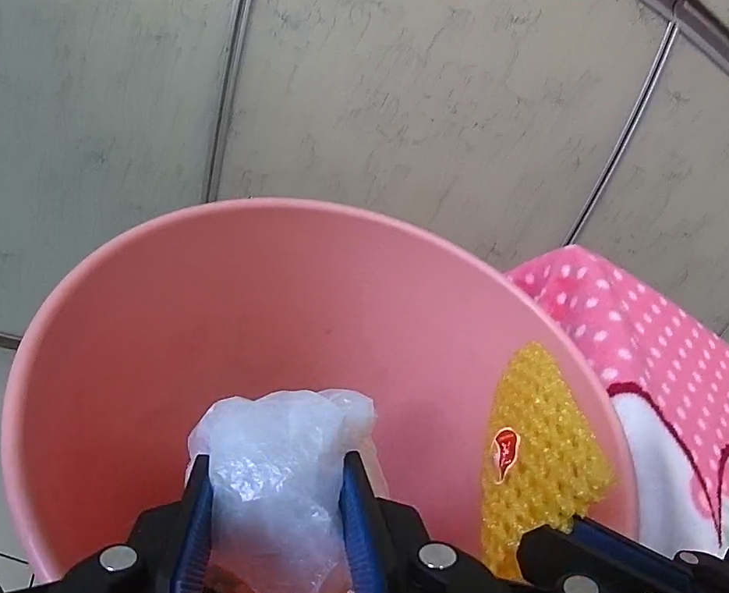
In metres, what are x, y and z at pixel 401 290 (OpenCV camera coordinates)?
(0.019, -0.003, 0.247)

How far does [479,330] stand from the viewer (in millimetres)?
235

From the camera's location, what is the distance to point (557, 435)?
133mm

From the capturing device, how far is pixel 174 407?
0.774ft

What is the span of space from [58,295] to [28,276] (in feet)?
1.57

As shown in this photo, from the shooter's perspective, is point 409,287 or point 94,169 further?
point 94,169

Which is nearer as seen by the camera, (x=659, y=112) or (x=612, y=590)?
(x=612, y=590)

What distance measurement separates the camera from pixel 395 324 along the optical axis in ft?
0.85

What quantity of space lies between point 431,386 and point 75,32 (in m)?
0.42

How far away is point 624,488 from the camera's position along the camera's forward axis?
0.15 meters

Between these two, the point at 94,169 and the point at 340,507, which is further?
the point at 94,169

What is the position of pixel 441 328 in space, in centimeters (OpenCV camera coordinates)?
(4.0, 1.6, 24.7)

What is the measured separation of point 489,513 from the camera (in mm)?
136

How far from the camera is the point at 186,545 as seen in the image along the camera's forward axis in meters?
0.08

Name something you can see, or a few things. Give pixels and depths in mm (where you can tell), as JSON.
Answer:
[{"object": "pink bin", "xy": [161, 318], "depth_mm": 197}, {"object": "crumpled clear plastic bag", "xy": [277, 482]}]

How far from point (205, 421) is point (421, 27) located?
0.38 m

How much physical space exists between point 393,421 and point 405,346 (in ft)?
0.18

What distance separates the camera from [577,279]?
0.27 m
